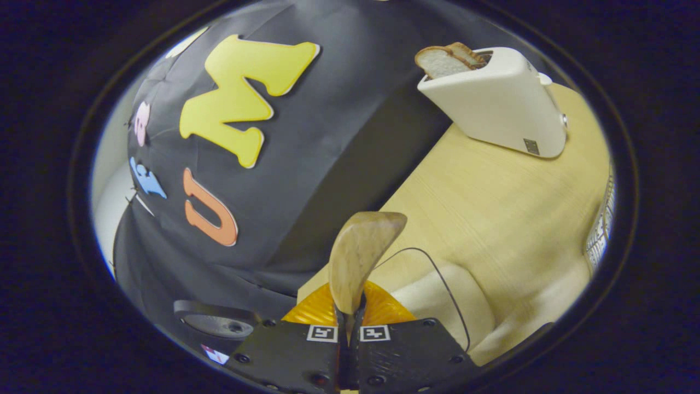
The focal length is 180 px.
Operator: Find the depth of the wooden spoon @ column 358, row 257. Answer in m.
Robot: 0.089
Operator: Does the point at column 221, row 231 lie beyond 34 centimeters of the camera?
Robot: Yes
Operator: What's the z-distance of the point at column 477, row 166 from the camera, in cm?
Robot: 25.0
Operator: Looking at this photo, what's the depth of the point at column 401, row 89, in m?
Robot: 0.260
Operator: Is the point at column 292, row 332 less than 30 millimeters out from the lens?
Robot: No
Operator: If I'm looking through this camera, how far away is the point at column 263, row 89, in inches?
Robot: 9.9
